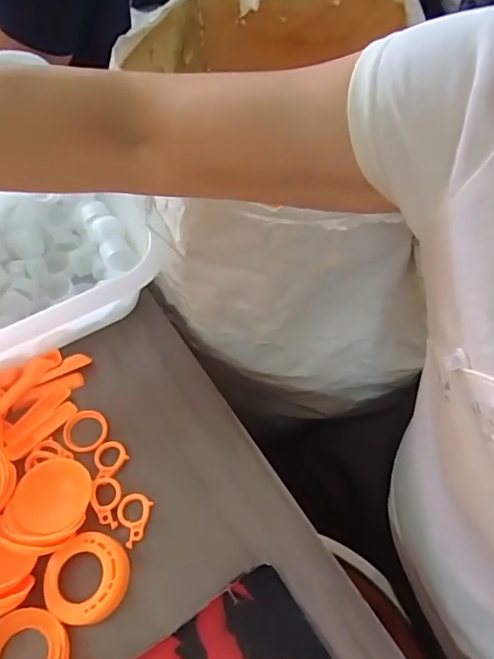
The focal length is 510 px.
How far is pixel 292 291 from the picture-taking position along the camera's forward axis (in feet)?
1.441

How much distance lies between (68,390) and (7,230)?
180mm

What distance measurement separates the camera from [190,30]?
57.7cm

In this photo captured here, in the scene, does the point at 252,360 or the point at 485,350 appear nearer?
the point at 485,350

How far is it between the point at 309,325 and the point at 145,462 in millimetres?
189

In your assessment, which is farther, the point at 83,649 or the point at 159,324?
the point at 159,324

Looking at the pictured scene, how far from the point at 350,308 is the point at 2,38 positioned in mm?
607

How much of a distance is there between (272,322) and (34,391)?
21.2 cm

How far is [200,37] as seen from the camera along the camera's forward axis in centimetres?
59.0

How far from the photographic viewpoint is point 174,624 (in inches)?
13.95

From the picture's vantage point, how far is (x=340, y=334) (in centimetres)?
49.7

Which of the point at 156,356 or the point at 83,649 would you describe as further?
the point at 156,356

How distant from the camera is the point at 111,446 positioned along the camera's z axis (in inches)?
16.58

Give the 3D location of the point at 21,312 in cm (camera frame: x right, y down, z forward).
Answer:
(-20.3, -1.6, 46.9)

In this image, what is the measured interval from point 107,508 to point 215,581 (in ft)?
0.317

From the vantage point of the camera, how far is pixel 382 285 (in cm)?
48.4

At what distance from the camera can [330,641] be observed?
34.6 centimetres

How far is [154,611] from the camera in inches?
14.16

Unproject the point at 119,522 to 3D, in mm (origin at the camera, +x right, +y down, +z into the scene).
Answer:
(-95, 144, 389)

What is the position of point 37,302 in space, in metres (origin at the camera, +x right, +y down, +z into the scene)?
(-0.193, -0.025, 0.478)

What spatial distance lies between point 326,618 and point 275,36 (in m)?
0.642

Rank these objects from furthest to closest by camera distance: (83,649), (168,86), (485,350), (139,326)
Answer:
(139,326) > (83,649) > (168,86) > (485,350)

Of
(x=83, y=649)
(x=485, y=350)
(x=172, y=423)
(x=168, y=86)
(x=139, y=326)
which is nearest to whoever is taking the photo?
(x=485, y=350)
